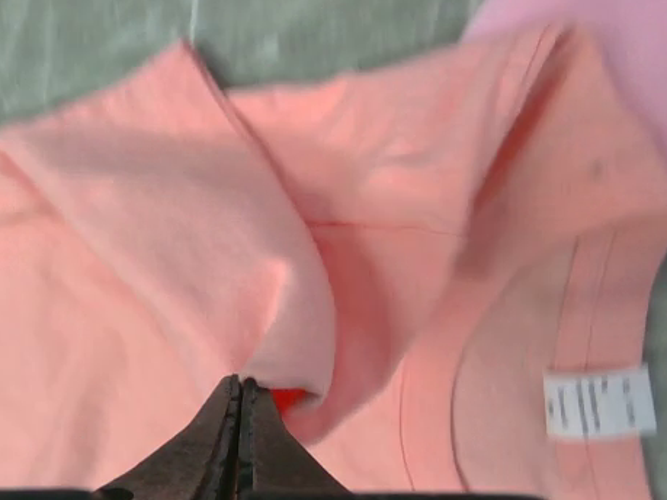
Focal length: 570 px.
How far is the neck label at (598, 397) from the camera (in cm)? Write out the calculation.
Actual span ≈ 2.5 cm
Edges: (596, 374), (603, 437)
Apparent span = √((603 − 596)² + (437 − 374)²) = 63 px
Distance = focal length × actual span ÷ apparent span = 570 × 2.5 ÷ 63 = 22.6 cm
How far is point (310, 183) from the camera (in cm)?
23.4
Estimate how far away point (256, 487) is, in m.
0.078
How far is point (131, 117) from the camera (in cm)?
25.5
